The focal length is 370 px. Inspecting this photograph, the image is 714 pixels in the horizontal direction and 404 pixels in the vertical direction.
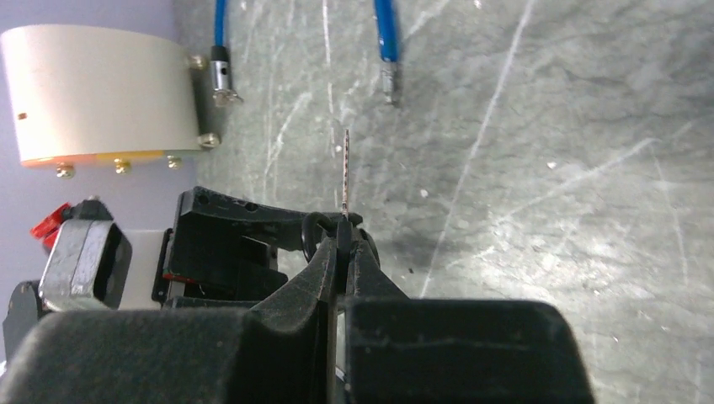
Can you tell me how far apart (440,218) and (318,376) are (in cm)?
22.2

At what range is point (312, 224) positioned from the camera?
0.831ft

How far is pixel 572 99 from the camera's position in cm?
19.0

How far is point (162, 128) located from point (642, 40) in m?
0.560

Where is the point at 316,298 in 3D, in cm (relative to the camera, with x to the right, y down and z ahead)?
(-1.1, 2.2, 8.4)

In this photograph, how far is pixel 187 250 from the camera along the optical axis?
240 mm

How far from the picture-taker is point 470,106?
0.238 meters

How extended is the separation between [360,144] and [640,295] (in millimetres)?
228

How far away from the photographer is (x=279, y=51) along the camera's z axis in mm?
413

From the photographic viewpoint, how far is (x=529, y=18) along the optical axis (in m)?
0.200

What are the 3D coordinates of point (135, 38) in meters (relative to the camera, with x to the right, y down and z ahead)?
(-0.318, -0.225, 0.503)

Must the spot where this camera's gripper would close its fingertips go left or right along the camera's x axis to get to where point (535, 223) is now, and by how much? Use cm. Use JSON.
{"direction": "right", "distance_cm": 10.8}

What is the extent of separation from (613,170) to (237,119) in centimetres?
48.5

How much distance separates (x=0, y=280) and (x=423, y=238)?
0.740m

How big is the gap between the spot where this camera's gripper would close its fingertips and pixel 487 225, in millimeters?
128

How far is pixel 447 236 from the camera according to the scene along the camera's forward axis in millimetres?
270

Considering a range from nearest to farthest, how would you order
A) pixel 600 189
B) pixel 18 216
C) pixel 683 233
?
pixel 683 233 < pixel 600 189 < pixel 18 216

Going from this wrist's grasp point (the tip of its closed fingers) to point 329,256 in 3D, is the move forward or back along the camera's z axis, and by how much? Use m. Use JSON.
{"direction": "back", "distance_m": 0.032}

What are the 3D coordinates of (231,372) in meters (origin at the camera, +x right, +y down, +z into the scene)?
(-0.011, 0.015, 0.031)

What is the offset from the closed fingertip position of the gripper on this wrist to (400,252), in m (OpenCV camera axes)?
(0.037, 0.026, 0.164)

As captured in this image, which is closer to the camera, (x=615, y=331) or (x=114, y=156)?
(x=615, y=331)

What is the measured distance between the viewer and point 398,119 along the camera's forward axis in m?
0.289

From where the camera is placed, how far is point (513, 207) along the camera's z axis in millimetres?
226

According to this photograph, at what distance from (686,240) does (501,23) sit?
14.7 cm

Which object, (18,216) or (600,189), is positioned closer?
(600,189)

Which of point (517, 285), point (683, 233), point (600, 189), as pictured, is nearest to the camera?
point (683, 233)

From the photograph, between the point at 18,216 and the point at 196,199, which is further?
the point at 18,216
